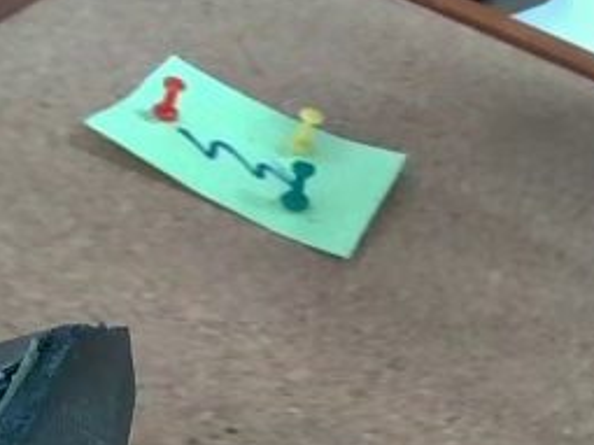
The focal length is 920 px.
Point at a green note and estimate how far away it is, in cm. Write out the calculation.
Position in the image: (322, 208)
Opposite edges: (122, 101), (375, 209)
Span in pixels = √((375 - 122)² + (209 - 101)²) = 275 px
Real span ≈ 8.1 cm
Distance = focal length × real span / span in pixels = 920 × 8.1 / 275 = 27.1 cm
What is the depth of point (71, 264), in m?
0.223
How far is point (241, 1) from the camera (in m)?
0.340
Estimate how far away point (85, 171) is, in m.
0.249
